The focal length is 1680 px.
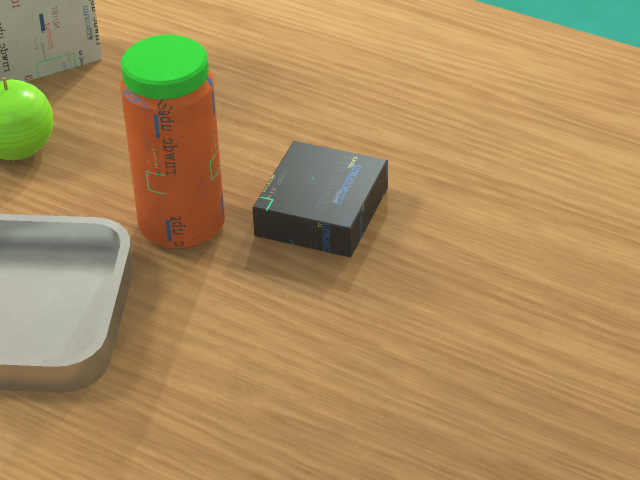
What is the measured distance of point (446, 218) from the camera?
1207mm

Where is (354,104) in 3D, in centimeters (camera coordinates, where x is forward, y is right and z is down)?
(131.4, 2.7, -10.6)

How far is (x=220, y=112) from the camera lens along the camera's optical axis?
1311 millimetres

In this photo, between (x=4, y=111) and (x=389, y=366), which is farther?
(x=4, y=111)

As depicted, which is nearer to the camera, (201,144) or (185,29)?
(201,144)

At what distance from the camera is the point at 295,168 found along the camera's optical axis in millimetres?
1210

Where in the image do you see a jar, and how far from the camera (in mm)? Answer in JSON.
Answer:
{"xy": [172, 140], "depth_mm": 1119}

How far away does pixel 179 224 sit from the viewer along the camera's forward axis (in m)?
1.167

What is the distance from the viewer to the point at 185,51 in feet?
3.664

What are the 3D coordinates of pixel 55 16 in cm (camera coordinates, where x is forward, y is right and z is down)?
(132.4, -20.9, -17.7)

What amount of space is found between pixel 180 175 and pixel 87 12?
256 mm

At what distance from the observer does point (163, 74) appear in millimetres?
1097

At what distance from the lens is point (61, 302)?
1.146 meters

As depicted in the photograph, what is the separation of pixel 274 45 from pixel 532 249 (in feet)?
1.050

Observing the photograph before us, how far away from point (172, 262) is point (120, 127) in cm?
16.7

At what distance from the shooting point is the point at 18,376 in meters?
1.079

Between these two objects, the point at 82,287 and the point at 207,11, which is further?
the point at 207,11

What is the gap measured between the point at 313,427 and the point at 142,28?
1.564 feet
